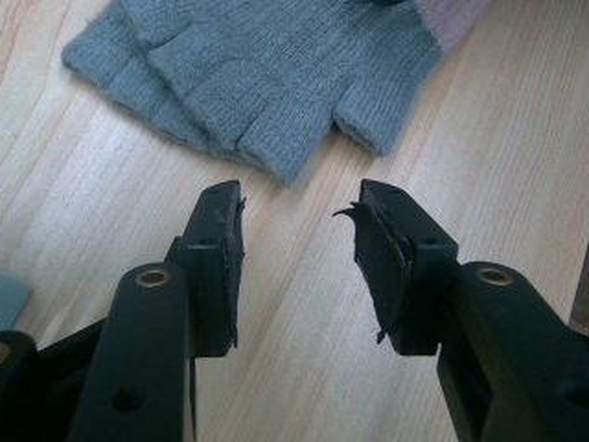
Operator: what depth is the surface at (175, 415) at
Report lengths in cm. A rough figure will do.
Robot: ~5 centimeters
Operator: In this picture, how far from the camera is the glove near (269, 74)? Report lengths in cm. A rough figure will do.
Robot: ~16 centimeters
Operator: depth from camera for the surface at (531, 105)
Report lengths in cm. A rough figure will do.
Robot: ~19 centimeters
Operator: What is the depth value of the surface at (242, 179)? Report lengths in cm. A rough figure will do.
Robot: ~16 centimeters
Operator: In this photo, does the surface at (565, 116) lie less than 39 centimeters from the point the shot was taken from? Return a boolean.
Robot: True
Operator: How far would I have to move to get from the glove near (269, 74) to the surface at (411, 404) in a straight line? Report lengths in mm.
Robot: ~137 millimeters
